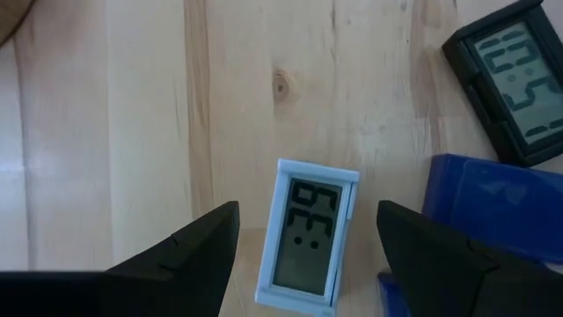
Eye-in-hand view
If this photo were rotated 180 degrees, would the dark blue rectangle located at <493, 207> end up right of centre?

no

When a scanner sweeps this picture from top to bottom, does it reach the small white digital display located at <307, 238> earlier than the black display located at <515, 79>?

no

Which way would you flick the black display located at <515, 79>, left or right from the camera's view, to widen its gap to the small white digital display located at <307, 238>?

right

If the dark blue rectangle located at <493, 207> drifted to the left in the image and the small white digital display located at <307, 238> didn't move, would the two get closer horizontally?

yes

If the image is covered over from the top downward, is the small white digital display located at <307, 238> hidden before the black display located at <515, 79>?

no

